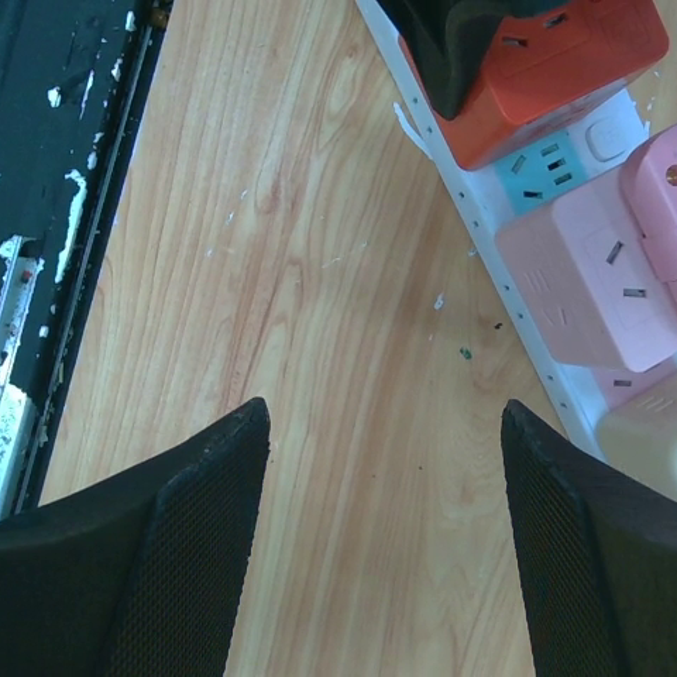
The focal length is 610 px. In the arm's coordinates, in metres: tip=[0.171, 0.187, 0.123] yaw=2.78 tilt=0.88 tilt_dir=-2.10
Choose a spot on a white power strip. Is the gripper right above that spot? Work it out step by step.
White power strip: at (586, 391)
Spot straight below the gripper: (344, 380)
Error right in the image ~ 0.088 m
Error up in the image ~ -0.002 m
Image right, in the arm's axes = (cos(yaw), sin(yaw)) = (cos(2.78), sin(2.78)) = (-0.935, 0.354)
Image up, in the arm's axes = (-sin(yaw), cos(yaw)) = (-0.354, -0.935)
Move = error right * image right + error up * image up = 0.088 * (-0.935, 0.354) + (-0.002) * (-0.354, -0.935) = (-0.082, 0.033) m
New position = tip + move = (0.171, 0.187) + (-0.082, 0.033) = (0.089, 0.220) m
Distance to move = sqrt((-0.082)**2 + 0.033**2) = 0.088 m
Lined up (within 0.02 m)? 0.088 >= 0.02, so no
